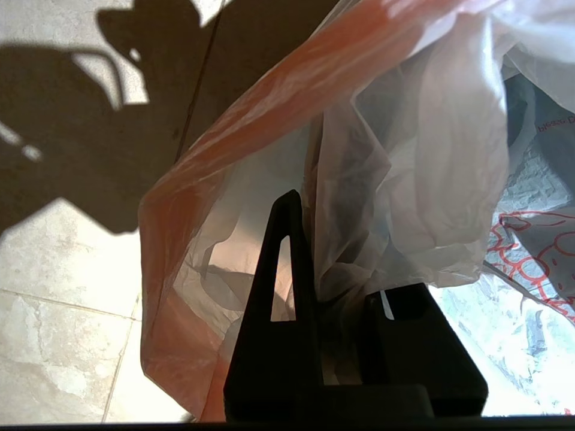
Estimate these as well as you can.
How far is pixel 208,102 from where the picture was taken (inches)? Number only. 13.5
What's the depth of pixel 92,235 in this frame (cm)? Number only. 36.3
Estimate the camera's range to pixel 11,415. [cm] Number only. 40.9
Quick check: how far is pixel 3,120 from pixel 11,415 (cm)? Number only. 31.1
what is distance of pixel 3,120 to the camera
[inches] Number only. 12.8
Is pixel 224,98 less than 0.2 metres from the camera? No
